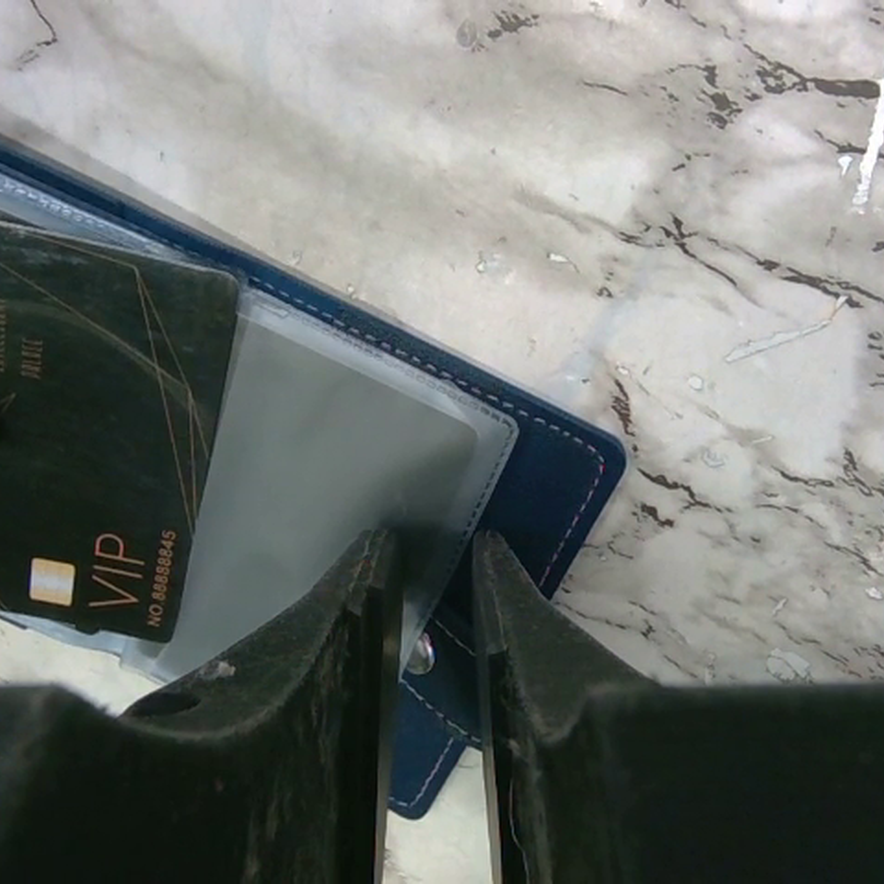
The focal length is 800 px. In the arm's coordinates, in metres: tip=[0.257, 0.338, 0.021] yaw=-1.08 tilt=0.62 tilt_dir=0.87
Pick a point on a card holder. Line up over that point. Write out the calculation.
Card holder: pixel (564, 468)
Going straight down, the gripper lands at: (438, 543)
Error right in the picture ≈ 0.023 m
Error up in the picture ≈ 0.015 m
Picture right, in the arm's axes = (cos(yaw), sin(yaw)) = (cos(-1.08), sin(-1.08)) = (0.471, -0.882)
Picture up, in the arm's axes = (-sin(yaw), cos(yaw)) = (0.882, 0.471)
Move = error right · picture right + error up · picture up = 0.023 · (0.471, -0.882) + 0.015 · (0.882, 0.471) = (0.024, -0.013) m
Target = tip + move = (0.257, 0.338) + (0.024, -0.013) = (0.281, 0.325) m
Distance to move = √(0.024² + (-0.013)²) = 0.027 m
Lined up before moving (within 0.02 m)? 0.027 ≥ 0.02, so no
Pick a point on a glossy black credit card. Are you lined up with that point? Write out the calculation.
Glossy black credit card: pixel (81, 326)
Going straight down, the gripper lands at: (438, 543)
Error right in the picture ≈ -0.062 m
Error up in the picture ≈ 0.040 m
Picture right, in the arm's axes = (cos(yaw), sin(yaw)) = (cos(-1.08), sin(-1.08)) = (0.471, -0.882)
Picture up, in the arm's axes = (-sin(yaw), cos(yaw)) = (0.882, 0.471)
Move = error right · picture right + error up · picture up = -0.062 · (0.471, -0.882) + 0.040 · (0.882, 0.471) = (0.006, 0.074) m
Target = tip + move = (0.257, 0.338) + (0.006, 0.074) = (0.263, 0.412) m
Distance to move = √(0.006² + 0.074²) = 0.074 m
Lined up (within 0.02 m)? 0.074 ≥ 0.02, so no
